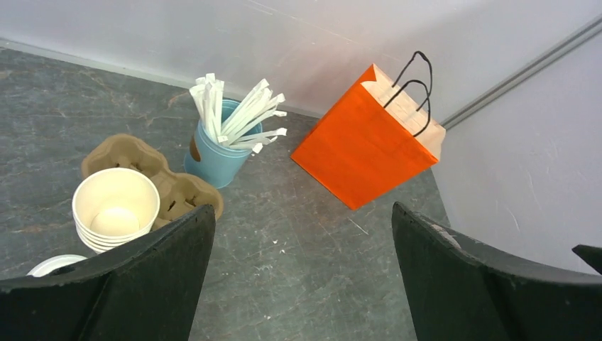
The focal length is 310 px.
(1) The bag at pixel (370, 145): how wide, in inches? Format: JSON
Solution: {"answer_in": 8.5}
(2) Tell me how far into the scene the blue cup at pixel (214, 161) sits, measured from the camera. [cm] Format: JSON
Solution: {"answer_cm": 52.8}
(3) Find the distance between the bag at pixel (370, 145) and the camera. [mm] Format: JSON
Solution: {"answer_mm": 623}
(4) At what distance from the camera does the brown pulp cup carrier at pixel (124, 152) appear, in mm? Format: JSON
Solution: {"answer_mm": 504}
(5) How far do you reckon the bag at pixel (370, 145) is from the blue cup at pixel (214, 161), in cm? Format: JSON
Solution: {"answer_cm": 30.7}
